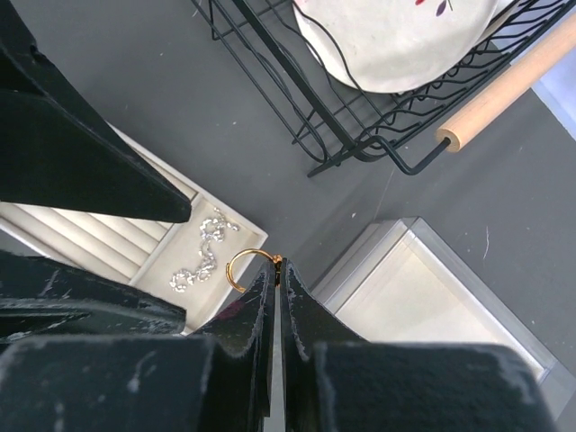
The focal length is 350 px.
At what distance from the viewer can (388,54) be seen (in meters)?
0.365

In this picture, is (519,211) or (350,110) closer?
(350,110)

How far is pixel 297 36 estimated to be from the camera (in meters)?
0.402

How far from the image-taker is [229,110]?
0.386 m

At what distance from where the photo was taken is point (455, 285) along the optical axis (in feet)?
1.154

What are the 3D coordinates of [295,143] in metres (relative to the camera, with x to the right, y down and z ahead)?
(0.009, -0.085, 0.399)

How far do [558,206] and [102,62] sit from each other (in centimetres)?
58.3

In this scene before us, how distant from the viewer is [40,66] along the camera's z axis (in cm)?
11.1

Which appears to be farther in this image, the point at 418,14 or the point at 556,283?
the point at 556,283

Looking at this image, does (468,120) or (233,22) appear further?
(233,22)

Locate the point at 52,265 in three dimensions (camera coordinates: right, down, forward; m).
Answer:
(-0.064, 0.013, 0.095)

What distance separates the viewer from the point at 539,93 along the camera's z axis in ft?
1.538

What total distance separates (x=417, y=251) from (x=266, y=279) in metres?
0.259

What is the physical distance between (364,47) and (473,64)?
173mm

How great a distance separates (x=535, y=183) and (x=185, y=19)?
0.478 metres

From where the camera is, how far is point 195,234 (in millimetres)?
368

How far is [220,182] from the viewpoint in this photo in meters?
0.380
